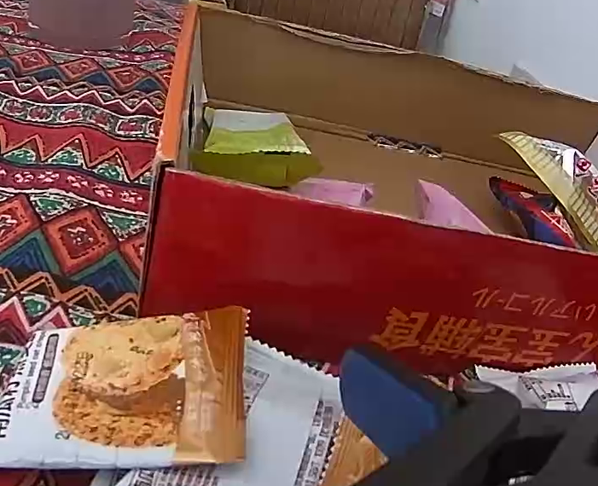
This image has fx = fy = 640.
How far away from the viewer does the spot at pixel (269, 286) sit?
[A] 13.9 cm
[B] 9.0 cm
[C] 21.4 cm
[C]
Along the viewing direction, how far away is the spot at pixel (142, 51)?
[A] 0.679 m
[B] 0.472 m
[B]
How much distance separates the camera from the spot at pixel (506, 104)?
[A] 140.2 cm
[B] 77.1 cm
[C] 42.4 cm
[C]
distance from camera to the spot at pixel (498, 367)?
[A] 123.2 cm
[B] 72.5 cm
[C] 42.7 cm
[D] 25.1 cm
[D]
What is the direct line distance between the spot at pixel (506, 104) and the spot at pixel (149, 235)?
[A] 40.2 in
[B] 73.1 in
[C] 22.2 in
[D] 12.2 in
[D]
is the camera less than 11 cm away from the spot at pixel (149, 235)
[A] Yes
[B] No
[B]
